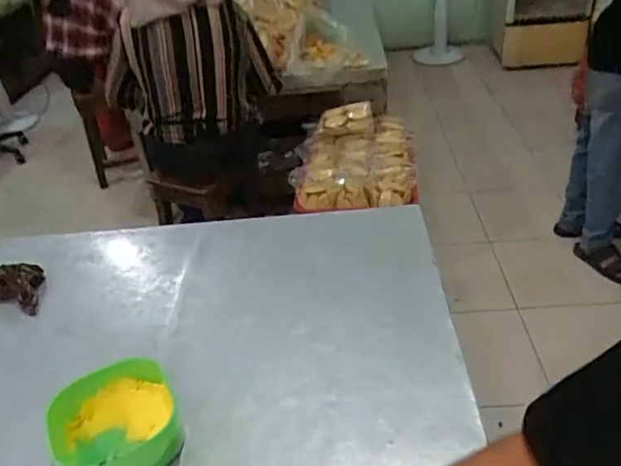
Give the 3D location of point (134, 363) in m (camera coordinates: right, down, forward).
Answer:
(-0.218, 0.162, 0.677)

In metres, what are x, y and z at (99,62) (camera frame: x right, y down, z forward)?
(-0.884, -0.714, 2.305)

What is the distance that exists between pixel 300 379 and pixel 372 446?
13.2 cm

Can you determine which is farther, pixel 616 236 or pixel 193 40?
pixel 616 236

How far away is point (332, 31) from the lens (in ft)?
6.38

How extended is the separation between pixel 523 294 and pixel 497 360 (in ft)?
0.81

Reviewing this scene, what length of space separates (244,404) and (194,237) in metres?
0.35

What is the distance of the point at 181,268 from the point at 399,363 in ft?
1.25

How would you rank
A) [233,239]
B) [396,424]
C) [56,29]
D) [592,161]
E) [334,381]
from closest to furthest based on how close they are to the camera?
[396,424] < [334,381] < [233,239] < [592,161] < [56,29]

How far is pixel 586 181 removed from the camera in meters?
1.89

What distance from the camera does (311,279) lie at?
85.0cm

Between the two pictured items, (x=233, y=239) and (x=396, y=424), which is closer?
(x=396, y=424)

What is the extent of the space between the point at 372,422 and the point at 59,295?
522 mm

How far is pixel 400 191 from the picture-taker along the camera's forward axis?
1690mm

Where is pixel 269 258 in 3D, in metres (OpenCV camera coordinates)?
(-0.067, 0.041, 0.886)

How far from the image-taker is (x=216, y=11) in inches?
58.46

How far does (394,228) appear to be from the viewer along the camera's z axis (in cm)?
90.0

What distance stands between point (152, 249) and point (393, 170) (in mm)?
1016

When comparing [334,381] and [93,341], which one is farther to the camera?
[93,341]

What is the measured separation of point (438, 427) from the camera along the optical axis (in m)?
0.61

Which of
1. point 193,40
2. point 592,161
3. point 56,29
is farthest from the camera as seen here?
point 56,29

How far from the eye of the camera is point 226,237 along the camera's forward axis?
0.92 metres

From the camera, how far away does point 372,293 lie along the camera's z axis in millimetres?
808
